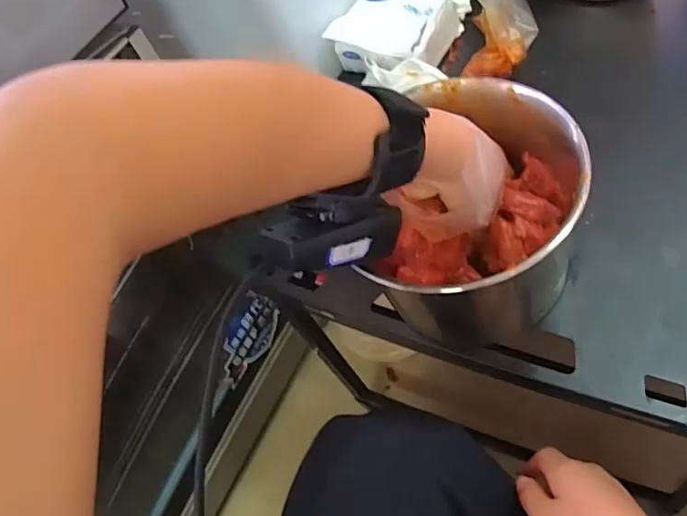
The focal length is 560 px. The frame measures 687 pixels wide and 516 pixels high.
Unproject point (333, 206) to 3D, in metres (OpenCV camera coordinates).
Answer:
(-0.005, -0.024, 0.265)

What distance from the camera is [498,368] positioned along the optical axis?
14.21 inches

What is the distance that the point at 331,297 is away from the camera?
431 millimetres

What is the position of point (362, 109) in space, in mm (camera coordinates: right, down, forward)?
(7, -62, 231)

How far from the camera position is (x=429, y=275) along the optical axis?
1.090 feet

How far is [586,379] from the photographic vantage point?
0.332m

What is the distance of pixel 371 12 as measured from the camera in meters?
0.538

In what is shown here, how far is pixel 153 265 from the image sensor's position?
1077mm

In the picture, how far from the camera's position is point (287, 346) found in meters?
0.844

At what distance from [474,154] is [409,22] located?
28.8 cm

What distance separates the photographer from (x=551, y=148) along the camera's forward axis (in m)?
0.344

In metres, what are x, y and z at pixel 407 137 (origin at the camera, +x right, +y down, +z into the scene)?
(0.027, -0.054, 0.246)

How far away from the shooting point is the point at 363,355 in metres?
0.883
